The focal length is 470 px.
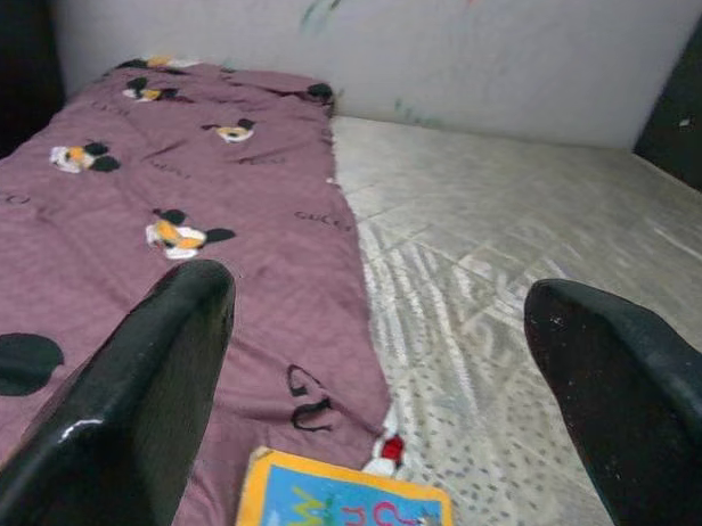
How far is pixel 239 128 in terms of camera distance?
1.068 meters

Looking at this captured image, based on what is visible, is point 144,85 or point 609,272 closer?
point 609,272

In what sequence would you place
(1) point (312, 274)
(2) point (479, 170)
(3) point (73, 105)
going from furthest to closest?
(2) point (479, 170) → (3) point (73, 105) → (1) point (312, 274)

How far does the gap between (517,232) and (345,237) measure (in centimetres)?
38.2

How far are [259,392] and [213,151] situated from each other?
0.636 meters

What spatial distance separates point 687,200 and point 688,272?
0.498 m

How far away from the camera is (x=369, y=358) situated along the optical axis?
1.702ft

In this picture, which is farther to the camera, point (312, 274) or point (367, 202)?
point (367, 202)

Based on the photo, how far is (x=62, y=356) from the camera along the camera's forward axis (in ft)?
1.564

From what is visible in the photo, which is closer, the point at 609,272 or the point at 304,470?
the point at 304,470

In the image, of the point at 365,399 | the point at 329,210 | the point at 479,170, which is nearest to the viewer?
the point at 365,399

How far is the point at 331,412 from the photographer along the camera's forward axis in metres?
0.461

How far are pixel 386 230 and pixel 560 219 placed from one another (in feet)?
1.443

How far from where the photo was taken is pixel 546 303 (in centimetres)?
9.5

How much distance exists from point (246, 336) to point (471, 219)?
58.1cm

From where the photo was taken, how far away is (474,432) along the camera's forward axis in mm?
504

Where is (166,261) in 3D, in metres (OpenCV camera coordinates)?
(-0.252, -0.002, 0.633)

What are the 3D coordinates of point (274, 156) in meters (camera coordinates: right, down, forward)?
(-0.164, -0.226, 0.979)

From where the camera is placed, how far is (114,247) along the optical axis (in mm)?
638

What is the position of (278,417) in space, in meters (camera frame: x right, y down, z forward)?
(-0.070, 0.148, 0.445)

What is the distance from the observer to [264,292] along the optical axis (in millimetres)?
609

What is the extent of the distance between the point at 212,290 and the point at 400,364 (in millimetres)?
504

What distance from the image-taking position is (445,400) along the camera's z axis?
1.753 feet
